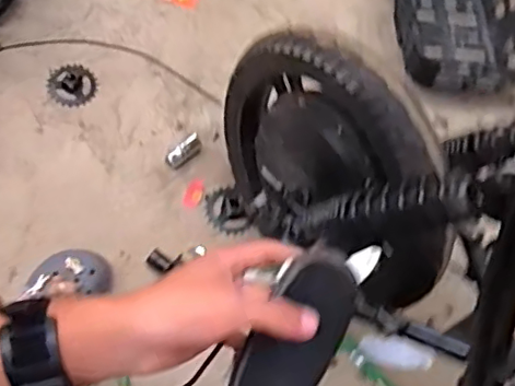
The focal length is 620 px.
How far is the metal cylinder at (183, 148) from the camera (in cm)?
104.8
